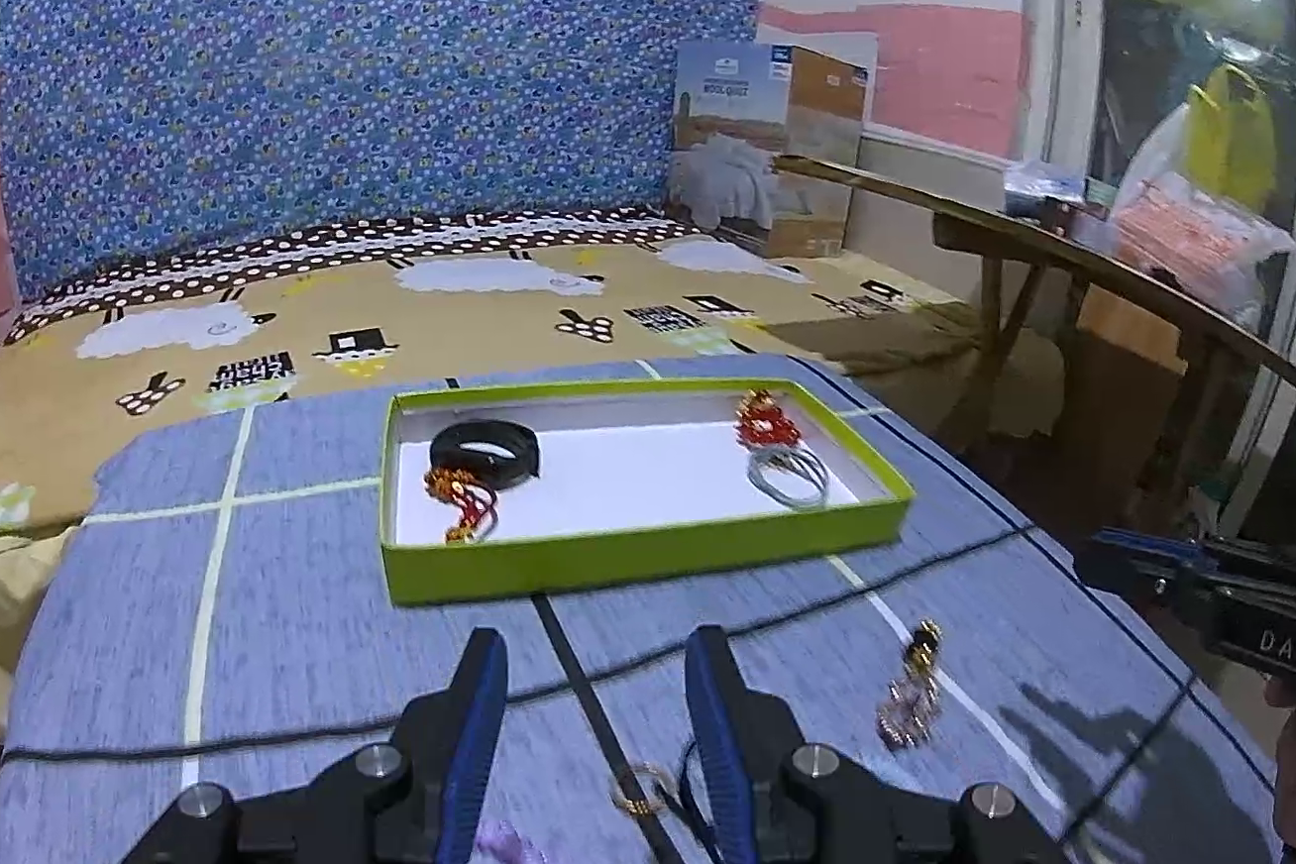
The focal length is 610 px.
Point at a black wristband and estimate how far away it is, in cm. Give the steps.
Location: (450, 447)
Endpoints: (430, 455), (538, 455)
Size in the image = 538 − 430 = 108 px
Real size ≈ 6.1 cm
Depth = focal length × real size ÷ size in the image = 610 × 6.1 ÷ 108 = 34.5 cm
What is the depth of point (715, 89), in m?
1.223
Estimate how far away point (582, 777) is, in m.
0.196
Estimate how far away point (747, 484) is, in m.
0.362
